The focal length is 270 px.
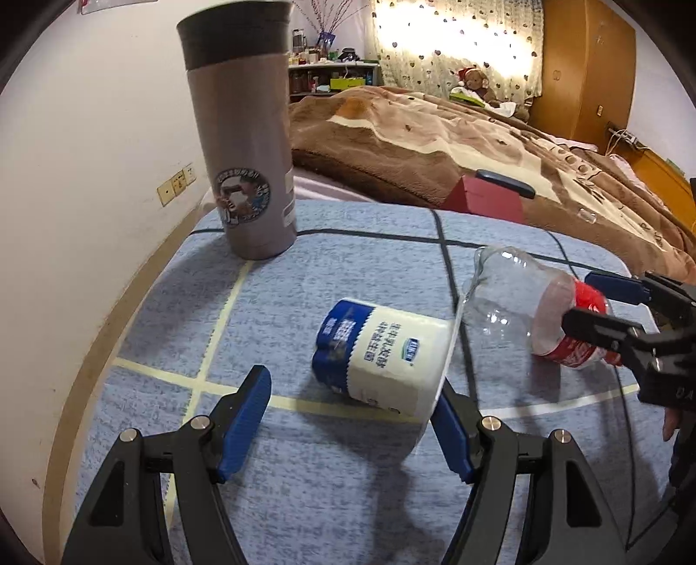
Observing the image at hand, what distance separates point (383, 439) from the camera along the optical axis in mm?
125

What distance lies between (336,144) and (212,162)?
13.44 inches

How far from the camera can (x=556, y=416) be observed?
0.123 m

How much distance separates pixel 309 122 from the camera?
0.490 m

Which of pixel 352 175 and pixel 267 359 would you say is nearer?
pixel 267 359

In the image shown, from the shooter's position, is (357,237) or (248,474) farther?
(357,237)

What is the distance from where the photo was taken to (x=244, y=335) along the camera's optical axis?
16.5cm

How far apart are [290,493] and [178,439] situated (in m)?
0.072

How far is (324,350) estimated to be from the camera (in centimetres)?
11.8

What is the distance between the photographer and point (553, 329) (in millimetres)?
123

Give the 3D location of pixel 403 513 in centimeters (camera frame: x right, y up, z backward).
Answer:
(2.9, -10.5, -9.9)

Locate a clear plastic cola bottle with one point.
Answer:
(535, 308)

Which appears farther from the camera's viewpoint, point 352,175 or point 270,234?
point 352,175

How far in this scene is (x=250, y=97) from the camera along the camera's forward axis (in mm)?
117

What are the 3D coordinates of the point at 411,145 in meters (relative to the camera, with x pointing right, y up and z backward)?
(0.151, 0.348, -0.518)

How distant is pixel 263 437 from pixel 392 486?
72 mm

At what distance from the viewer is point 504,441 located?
0.206 feet

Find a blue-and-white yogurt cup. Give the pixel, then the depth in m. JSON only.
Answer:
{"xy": [378, 352], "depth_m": 0.108}

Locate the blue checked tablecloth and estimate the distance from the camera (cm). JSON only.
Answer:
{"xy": [304, 270], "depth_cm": 20.4}

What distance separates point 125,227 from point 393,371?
1035mm

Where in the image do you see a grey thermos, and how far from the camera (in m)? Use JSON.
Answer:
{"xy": [247, 144], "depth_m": 0.140}
